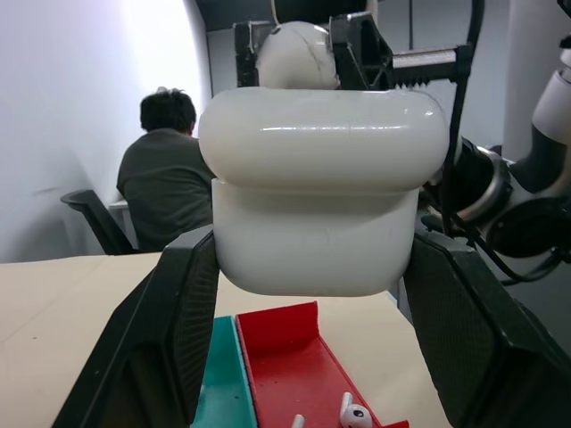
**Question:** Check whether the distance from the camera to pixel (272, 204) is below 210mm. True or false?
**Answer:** true

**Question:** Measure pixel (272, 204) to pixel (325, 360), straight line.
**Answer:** roughly 274mm

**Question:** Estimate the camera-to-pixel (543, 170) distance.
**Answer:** roughly 279mm

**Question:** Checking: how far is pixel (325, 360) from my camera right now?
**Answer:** roughly 318mm

